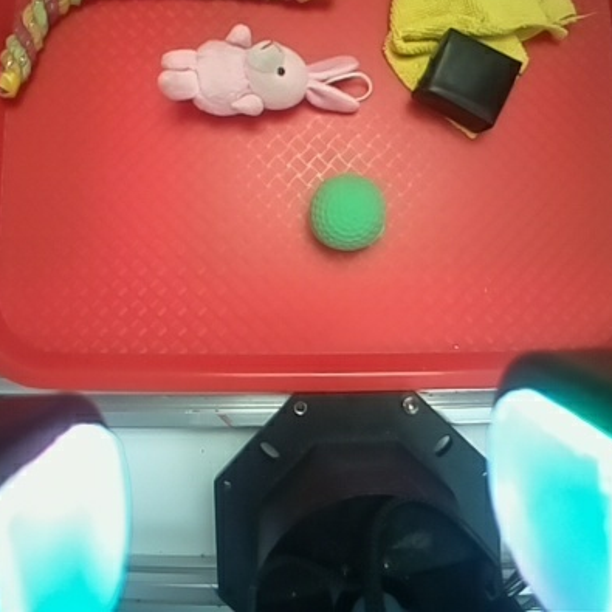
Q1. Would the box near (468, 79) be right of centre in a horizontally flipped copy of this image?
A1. no

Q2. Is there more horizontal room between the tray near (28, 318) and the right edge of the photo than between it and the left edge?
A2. yes

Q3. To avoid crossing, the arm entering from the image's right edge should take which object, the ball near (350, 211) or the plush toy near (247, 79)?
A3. the ball

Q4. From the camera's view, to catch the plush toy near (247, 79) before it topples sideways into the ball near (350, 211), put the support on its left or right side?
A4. right

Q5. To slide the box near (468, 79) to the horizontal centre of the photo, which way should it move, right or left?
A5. left

